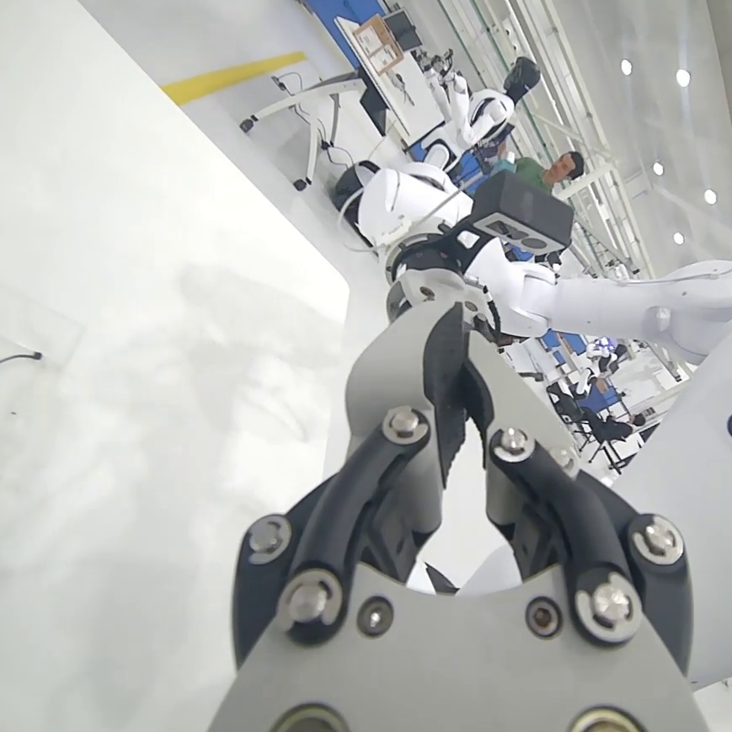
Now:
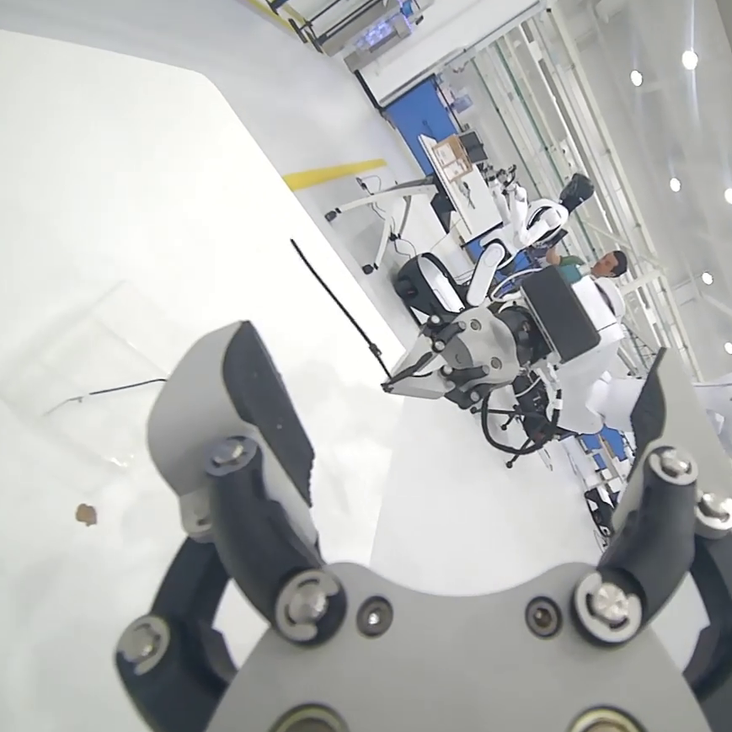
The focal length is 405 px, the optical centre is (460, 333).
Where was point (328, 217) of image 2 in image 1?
[244, 127]
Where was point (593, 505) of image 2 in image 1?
[554, 398]
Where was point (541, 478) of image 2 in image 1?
hidden
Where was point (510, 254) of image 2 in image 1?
[455, 156]
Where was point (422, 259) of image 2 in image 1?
[360, 169]
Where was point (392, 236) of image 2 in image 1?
[324, 144]
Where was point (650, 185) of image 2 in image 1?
[600, 69]
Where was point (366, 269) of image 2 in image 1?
[298, 185]
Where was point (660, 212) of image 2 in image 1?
[611, 99]
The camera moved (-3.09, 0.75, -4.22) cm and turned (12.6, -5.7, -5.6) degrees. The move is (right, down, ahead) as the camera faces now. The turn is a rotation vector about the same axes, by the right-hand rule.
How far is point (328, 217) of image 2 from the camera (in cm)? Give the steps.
Match in image 1: (244, 127)
Lens distortion: too large to triangulate
Depth by eye ≈ 243.4 cm
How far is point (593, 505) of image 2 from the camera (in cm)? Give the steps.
Match in image 1: (554, 398)
Lens distortion: small
With the camera's turn undone = (554, 398) rotated by (-12.6, 5.7, 5.6) degrees = (593, 510)
Parallax in y = 510 - 505 = 5 px, too small to triangulate
Depth by eye ≈ 531.7 cm
